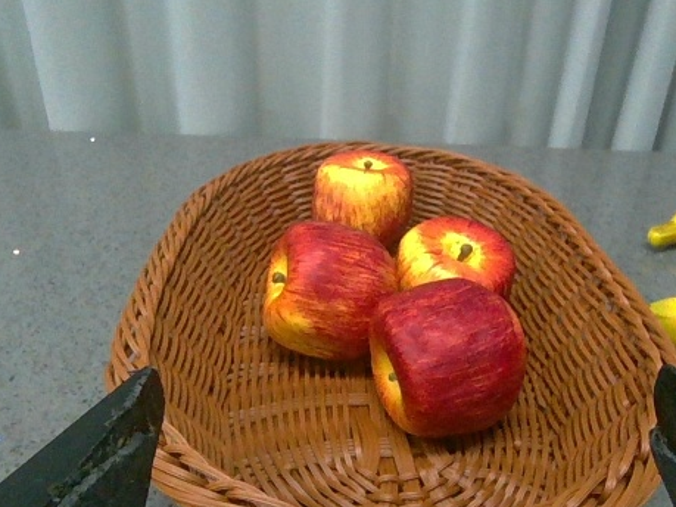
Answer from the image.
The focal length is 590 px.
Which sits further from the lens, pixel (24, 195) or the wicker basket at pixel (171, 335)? pixel (24, 195)
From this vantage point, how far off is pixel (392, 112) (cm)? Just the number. 69.0
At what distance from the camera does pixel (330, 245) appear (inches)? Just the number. 11.3
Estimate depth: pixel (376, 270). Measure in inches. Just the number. 11.4
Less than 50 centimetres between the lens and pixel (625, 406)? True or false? true
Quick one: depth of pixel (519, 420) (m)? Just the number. 0.282
